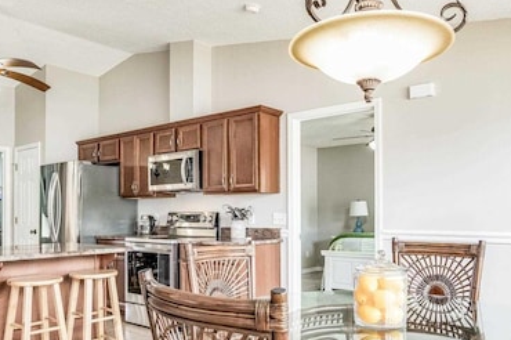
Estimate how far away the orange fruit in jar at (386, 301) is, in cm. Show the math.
Endpoints: (372, 300), (400, 300)
Real size ≈ 10.6 cm
Size in the image = 400 - 372 = 28 px
Focal length ≈ 460 px
Distance = focal length × real size / size in the image = 460 × 10.6 / 28 = 174.1 cm
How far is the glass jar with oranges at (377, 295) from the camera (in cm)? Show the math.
Endpoints: (380, 251), (380, 329)
Real size ≈ 30.2 cm
Size in the image = 329 - 251 = 78 px
Distance = focal length × real size / size in the image = 460 × 30.2 / 78 = 178.1 cm
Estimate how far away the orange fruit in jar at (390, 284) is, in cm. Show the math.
Endpoints: (378, 283), (406, 284)
Real size ≈ 10.9 cm
Size in the image = √((406 - 378)² + (284 - 283)²) = 28 px
Distance = focal length × real size / size in the image = 460 × 10.9 / 28 = 179.1 cm
